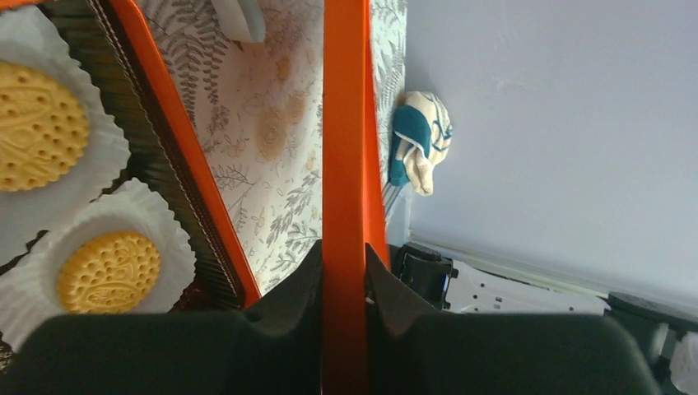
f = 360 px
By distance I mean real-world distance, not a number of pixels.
[request] Judging from the image, how far is pixel <7, 172> from pixel <117, 34>? No need to be exact.
[reply] ~7 centimeters.
[request] Estimate the true distance between pixel <585, 305> and pixel <609, 285>. No need to be exact.
[reply] ~43 centimeters.
[request] What is the distance between the camera and pixel <509, 378>? No need to be exact.
[reply] ~3 centimeters.
[request] which one closer to camera, pixel <207, 271> or pixel <585, 305>?
[reply] Pixel <207, 271>.
[request] Report the depth value at pixel <609, 285>. No need to be exact.
[reply] ~78 centimeters.
[request] how far away is pixel <52, 171> from the camera in this shot
No need to be exact.
[reply] ~14 centimeters.
[request] If I'm looking through this camera, how far away is pixel <117, 34>? No need to be exact.
[reply] ~13 centimeters.
